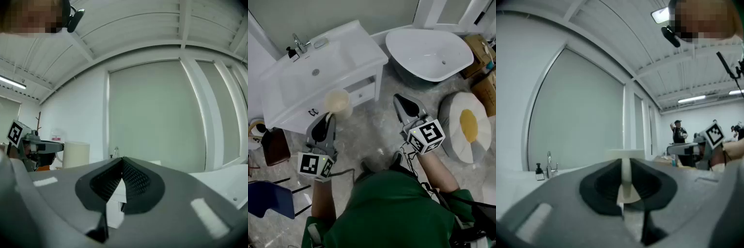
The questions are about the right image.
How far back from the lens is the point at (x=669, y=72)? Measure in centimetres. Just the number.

192.4

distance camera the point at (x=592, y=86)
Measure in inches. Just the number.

53.4

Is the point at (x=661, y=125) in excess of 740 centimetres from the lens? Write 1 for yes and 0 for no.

0

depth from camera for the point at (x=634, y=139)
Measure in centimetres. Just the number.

190.6

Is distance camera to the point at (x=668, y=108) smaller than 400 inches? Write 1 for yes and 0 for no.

1

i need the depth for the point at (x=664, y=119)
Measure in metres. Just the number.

4.530

